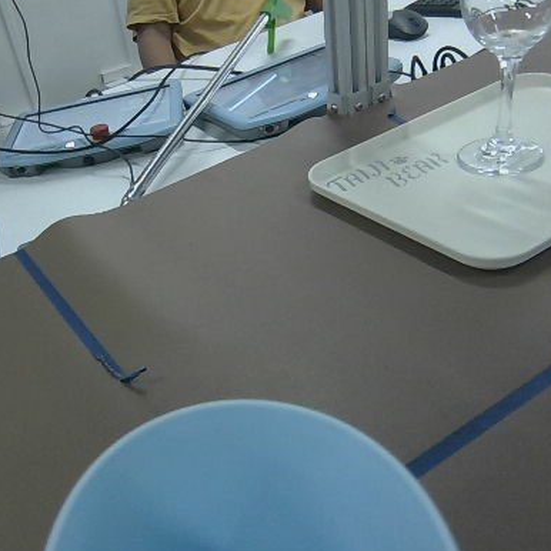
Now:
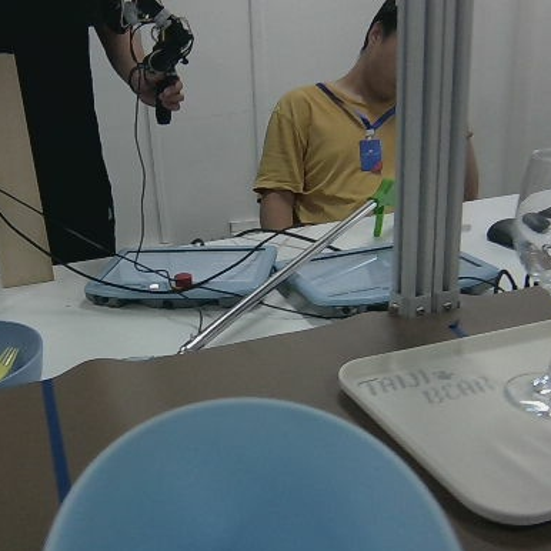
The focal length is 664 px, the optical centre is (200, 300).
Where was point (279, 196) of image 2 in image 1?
[154, 30]
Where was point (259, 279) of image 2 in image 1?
[174, 116]
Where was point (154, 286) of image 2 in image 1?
[70, 144]
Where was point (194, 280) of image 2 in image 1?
[111, 130]
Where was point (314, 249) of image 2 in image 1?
[221, 75]
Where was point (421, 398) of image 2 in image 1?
[387, 184]
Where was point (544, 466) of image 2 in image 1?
[513, 215]
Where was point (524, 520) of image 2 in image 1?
[514, 260]
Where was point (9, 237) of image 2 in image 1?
out of view
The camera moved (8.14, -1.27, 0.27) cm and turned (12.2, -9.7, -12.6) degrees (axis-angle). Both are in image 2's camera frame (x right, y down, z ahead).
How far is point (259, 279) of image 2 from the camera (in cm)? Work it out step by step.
Match in image 1: (174, 116)
Lens distortion: small
With the camera's turn undone = (174, 116) rotated by (-12.2, 9.7, 12.6) degrees = (310, 271)
Disparity in x = 310 - 259 = 51 px
Pixels from centre = 310 - 200 = 110 px
Depth = (focal length × move right - pixels from centre × move ahead) / disparity = (664 × 8.14 - 110 × 0.27) / 51 = (5404.96 - 29.7) / 51 = 5375.26 / 51 = 105.4 cm
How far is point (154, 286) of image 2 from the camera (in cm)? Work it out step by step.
Match in image 1: (70, 144)
Lens distortion: small
With the camera's turn undone = (70, 144) rotated by (-12.2, 9.7, 12.6) degrees = (206, 277)
Disparity in x = 206 - 154 = 52 px
Pixels from centre = 206 - 200 = 6 px
Depth = (focal length × move right - pixels from centre × move ahead) / disparity = (664 × 8.14 - 6 × 0.27) / 52 = (5404.96 - 1.62) / 52 = 5403.34 / 52 = 103.9 cm
